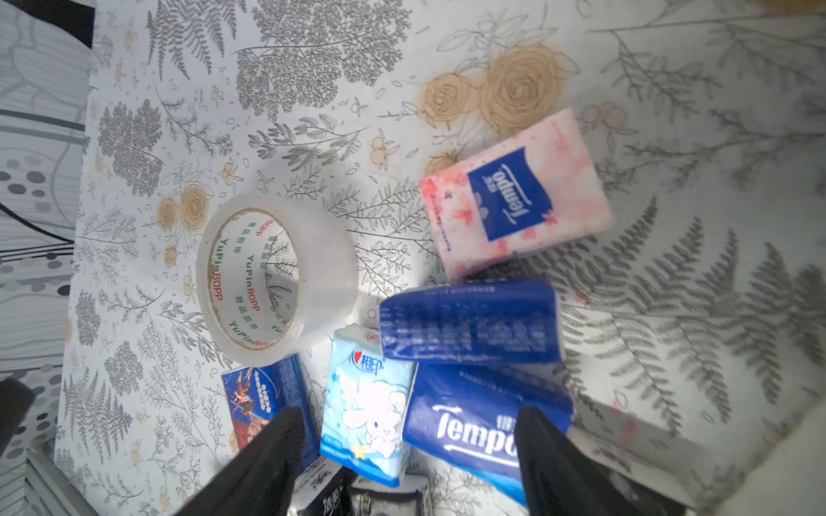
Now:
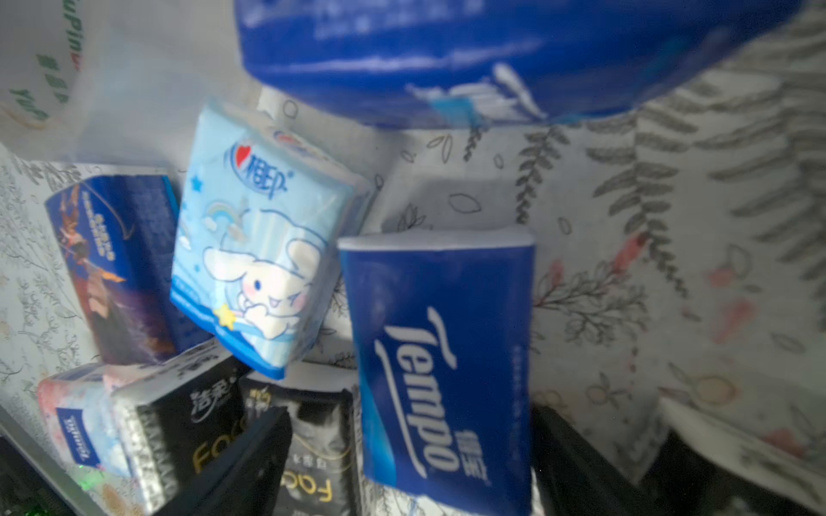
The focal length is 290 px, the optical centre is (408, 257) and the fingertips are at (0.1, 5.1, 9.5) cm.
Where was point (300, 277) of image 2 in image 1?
[397, 412]
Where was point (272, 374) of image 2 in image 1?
[391, 483]
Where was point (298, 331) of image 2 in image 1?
[401, 447]
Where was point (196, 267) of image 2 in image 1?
[338, 424]
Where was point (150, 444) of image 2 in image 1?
out of view
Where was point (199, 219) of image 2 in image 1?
[338, 396]
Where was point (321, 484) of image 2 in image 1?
out of view
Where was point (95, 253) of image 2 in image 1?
[258, 408]
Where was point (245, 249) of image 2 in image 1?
[365, 406]
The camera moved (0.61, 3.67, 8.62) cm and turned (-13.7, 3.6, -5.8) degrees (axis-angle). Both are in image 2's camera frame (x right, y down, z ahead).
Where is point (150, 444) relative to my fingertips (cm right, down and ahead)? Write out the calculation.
In image 1: out of view, so can't triangulate
Estimated depth: about 9.7 cm
Right of the camera: about -8.7 cm
Down from the camera: about 5.8 cm
From the fingertips = (right, down, depth) - fingertips = (-8.7, 5.8, 9.7) - (0.1, 5.1, 9.5) = (-8.8, 0.7, 0.2) cm
Would closing now pinch that exact spot? no
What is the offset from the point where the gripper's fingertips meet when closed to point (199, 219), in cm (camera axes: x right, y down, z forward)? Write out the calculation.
In image 1: (338, 396)
Lens distortion: small
With the camera's turn undone = (338, 396) rotated by (13.7, -3.6, 5.8) degrees = (315, 312)
Disparity in x = 315 - 199 = 116 px
Pixels from centre = 315 - 408 = -93 px
Depth = (focal length * move right - pixels from centre * move ahead) / disparity = (290 * 0.61 - (-93) * 8.62) / 116 = (176.9 - (-801.66)) / 116 = 978.56 / 116 = 8.4 cm
Right of the camera = (x - centre x) * depth / focal length = (199 - 408) * 8.4 / 290 = -6.1 cm
Down from the camera = (y - centre y) * depth / focal length = (219 - 257) * 8.4 / 290 = -1.1 cm
From the fingertips = (right, down, depth) - fingertips = (-6.1, -1.1, 8.4) - (0.1, 5.1, 9.5) = (-6.2, -6.2, -1.1) cm
Would closing now pinch that exact spot? no
